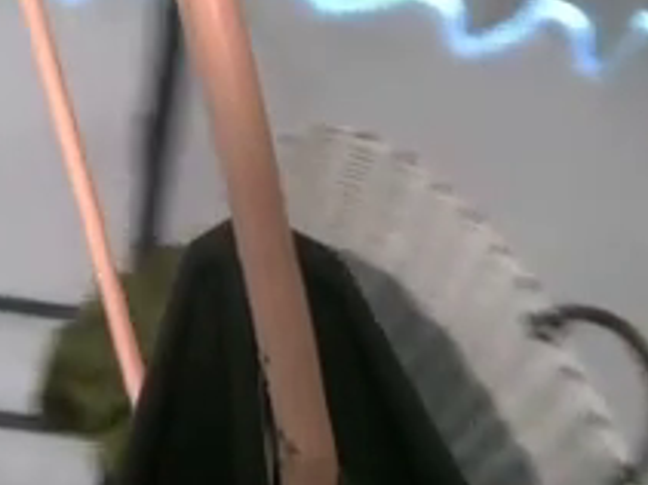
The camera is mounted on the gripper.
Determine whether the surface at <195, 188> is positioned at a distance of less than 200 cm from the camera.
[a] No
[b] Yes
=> b
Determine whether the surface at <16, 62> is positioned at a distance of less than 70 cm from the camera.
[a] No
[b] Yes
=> a
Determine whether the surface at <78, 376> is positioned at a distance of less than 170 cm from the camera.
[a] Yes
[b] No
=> a
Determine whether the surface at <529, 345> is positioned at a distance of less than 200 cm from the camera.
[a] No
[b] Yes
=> b
